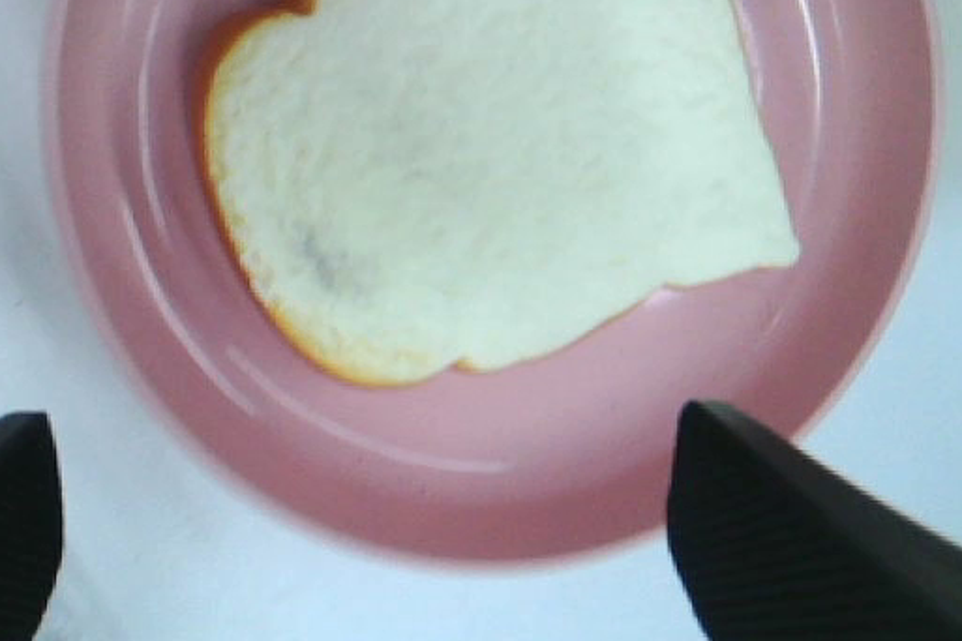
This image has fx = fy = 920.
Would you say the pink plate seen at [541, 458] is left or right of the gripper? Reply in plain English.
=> With respect to the fingers, the pink plate is located on the right.
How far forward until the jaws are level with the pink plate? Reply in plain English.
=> The pink plate lies ahead of the gripper tips, along the gripper axis, by 101 millimetres.
